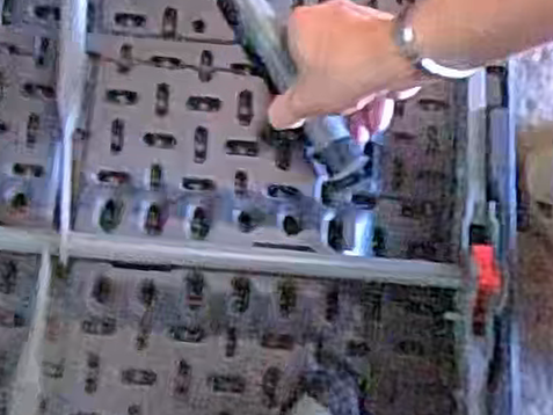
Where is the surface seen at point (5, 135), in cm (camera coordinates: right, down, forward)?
(-19.1, -5.1, 58.3)

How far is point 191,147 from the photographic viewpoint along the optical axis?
0.602 meters

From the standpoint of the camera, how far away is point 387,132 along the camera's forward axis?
2.042ft

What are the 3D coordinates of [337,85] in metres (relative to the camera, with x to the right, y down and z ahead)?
(0.037, -0.074, 0.518)

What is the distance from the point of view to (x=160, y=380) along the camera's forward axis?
57.2 centimetres

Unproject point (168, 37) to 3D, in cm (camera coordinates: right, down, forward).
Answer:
(-7.9, -12.5, 61.5)

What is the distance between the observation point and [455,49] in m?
0.468

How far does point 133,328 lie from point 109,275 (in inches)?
1.54

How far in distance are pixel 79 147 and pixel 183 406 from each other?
190 millimetres

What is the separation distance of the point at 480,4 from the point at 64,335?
0.334 metres

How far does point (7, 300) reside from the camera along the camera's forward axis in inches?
22.23

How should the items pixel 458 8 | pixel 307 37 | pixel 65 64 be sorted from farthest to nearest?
1. pixel 65 64
2. pixel 307 37
3. pixel 458 8

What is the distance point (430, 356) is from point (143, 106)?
0.261m

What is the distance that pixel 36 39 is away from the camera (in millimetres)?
600

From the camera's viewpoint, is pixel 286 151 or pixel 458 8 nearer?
pixel 458 8

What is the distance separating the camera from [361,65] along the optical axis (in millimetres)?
496

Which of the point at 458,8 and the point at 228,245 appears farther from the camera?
the point at 228,245

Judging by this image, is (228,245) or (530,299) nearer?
(228,245)

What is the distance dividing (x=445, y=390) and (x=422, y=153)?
0.161 meters

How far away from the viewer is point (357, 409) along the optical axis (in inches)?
22.96

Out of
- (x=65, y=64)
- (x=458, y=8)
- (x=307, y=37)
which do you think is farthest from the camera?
(x=65, y=64)

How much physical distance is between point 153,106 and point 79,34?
0.077 m

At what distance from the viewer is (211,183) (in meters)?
0.597
